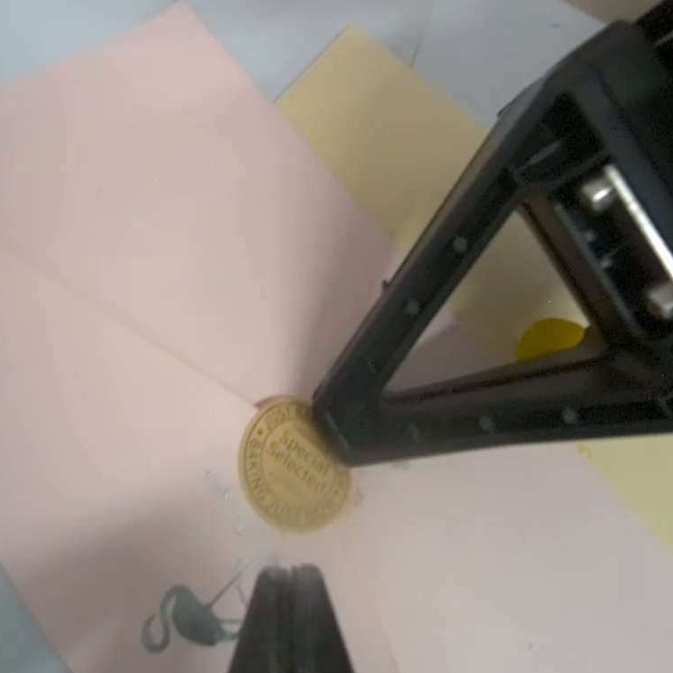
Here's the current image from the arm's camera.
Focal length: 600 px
To grasp the round gold sticker, the gripper must open about 2.0 cm.
Along the camera's viewing axis, the pink envelope located at x=91, y=262 is 13.5 cm out.
The depth at the round gold sticker is 12.8 cm.
